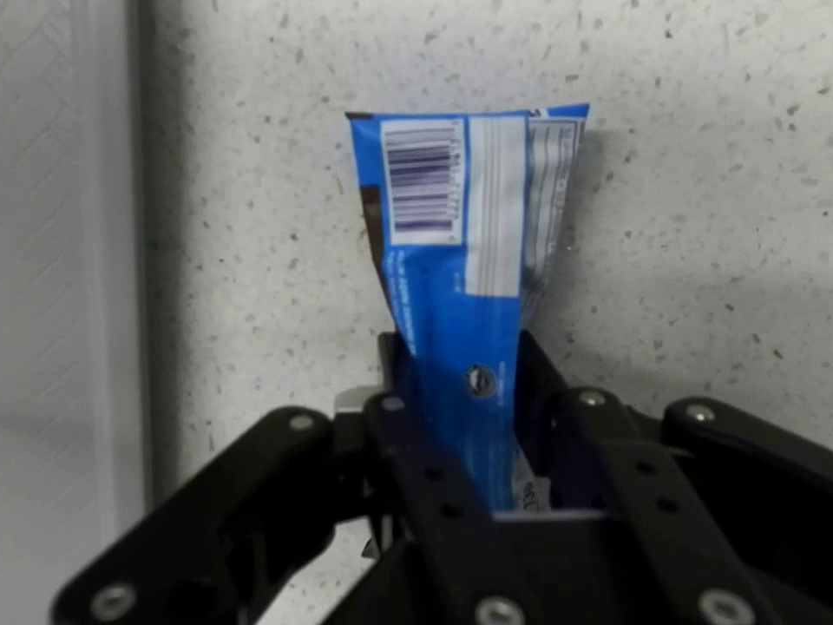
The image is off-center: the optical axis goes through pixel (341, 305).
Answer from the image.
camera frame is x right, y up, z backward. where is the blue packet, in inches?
1.1, 1.1, -5.4
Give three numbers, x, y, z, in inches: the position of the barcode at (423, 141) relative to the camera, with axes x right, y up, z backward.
0.7, 1.4, -5.5
